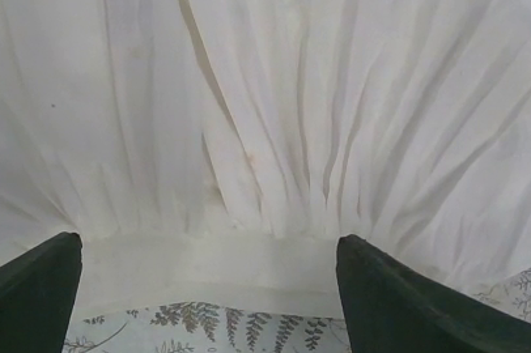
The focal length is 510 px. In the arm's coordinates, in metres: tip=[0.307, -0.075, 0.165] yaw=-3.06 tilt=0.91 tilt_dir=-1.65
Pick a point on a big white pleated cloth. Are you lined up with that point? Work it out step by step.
Big white pleated cloth: at (213, 93)
Where the gripper would land, going straight down: (166, 219)
Gap right in the image ~ 0.024 m
Gap up in the image ~ 0.064 m
Image right, in the arm's axes = (cos(yaw), sin(yaw)) = (cos(-3.06), sin(-3.06)) = (-0.997, -0.082)
Image up, in the arm's axes = (-sin(yaw), cos(yaw)) = (0.082, -0.997)
Move = gap right * image right + gap up * image up = 0.024 * (-0.997, -0.082) + 0.064 * (0.082, -0.997) = (-0.019, -0.066) m
New position = tip + move = (0.307, -0.075) + (-0.019, -0.066) = (0.288, -0.141) m
Length of the move = sqrt((-0.019)**2 + (-0.066)**2) = 0.069 m
Lined up (within 0.02 m)? 0.069 >= 0.02, so no
